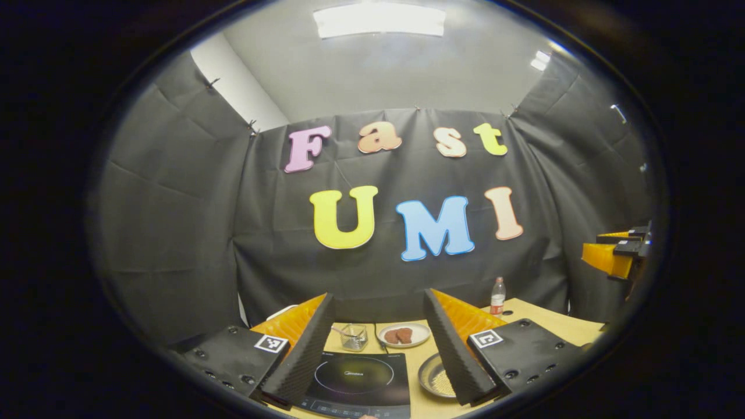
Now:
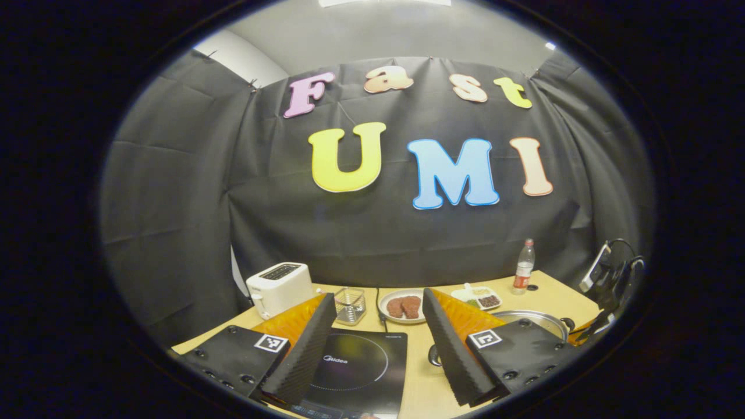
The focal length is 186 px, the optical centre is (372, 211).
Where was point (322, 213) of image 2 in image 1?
[324, 265]
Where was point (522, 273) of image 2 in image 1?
[496, 303]
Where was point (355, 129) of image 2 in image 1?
[351, 192]
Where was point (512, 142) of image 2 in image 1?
[486, 193]
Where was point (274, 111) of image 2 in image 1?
[275, 163]
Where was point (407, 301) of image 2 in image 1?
[401, 331]
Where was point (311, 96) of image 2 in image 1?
[309, 152]
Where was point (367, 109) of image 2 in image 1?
[361, 170]
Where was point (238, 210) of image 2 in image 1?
[243, 256]
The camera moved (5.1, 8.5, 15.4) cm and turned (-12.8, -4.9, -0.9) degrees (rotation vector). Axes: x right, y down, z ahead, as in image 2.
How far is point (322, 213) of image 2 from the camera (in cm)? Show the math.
In image 1: (324, 265)
Lens distortion: too large to triangulate
Estimated depth ≈ 77.2 cm
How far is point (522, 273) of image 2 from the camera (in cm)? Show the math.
In image 1: (496, 303)
Lens distortion: too large to triangulate
Estimated depth ≈ 45.6 cm
